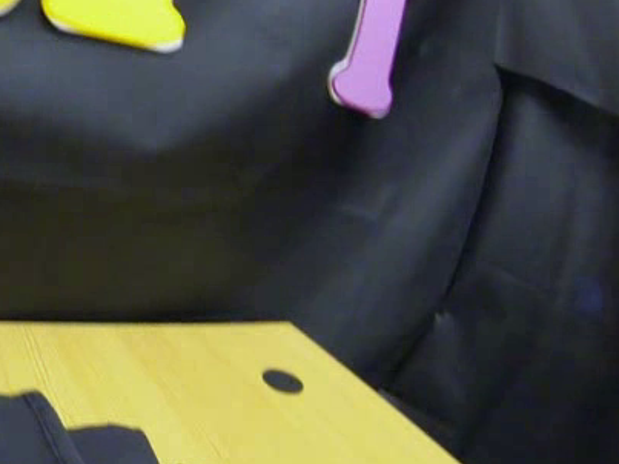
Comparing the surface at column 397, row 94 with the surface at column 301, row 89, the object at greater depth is the surface at column 397, row 94.
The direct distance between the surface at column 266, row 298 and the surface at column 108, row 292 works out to 0.244 metres.
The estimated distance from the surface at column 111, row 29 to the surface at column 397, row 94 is 0.439 metres.
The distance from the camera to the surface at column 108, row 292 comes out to 0.515 metres.
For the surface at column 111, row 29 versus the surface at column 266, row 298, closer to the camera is the surface at column 111, row 29.
